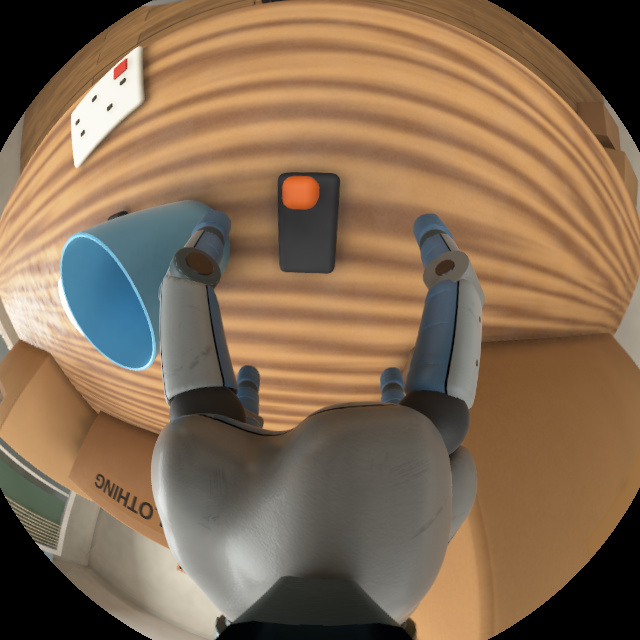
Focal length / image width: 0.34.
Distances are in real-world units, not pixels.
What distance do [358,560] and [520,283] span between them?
0.411 meters

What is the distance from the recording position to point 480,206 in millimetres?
194

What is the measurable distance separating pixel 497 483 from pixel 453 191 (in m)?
0.325

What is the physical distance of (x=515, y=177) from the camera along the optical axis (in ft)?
0.526

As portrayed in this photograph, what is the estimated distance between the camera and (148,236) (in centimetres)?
11.1

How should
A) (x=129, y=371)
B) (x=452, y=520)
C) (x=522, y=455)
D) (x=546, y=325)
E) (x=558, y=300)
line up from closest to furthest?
1. (x=452, y=520)
2. (x=522, y=455)
3. (x=558, y=300)
4. (x=546, y=325)
5. (x=129, y=371)

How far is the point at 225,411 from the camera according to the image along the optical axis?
0.159ft

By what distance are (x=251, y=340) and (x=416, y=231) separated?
0.274 metres

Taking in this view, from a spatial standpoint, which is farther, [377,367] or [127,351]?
[377,367]

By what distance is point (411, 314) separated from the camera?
11.30 inches

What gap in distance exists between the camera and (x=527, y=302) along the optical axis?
267 millimetres

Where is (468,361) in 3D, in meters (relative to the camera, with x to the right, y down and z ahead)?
(0.040, 0.011, 0.049)

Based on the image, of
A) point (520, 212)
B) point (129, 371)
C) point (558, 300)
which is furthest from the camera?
point (129, 371)

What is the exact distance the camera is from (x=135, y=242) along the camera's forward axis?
0.326 ft

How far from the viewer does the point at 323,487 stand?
2.4cm

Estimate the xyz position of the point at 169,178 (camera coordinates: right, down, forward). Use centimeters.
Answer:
(-18.2, -17.1, 18.0)

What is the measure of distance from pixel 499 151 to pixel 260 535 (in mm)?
363

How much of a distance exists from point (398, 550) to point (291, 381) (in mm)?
365

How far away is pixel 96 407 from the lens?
611mm

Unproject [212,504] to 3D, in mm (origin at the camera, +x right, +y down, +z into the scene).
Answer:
(-20, 35, 27)

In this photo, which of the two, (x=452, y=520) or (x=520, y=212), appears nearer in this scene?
(x=452, y=520)

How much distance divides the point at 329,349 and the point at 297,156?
26.0 cm

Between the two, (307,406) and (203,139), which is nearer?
(203,139)
